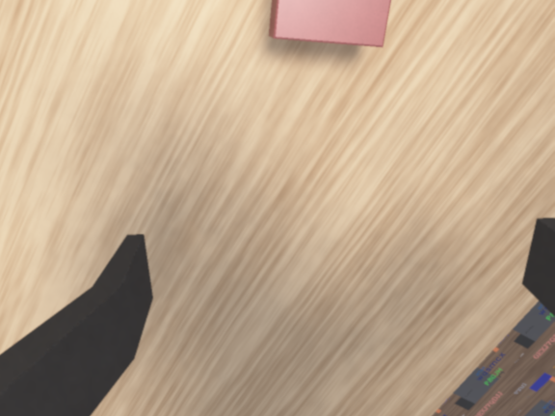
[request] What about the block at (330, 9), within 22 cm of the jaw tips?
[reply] yep
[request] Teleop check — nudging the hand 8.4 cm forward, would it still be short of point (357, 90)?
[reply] yep
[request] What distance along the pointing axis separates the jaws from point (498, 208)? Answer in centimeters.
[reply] ~11.8 cm
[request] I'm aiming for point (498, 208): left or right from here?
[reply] right
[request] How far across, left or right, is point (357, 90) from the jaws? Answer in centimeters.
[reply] right 3.1 cm
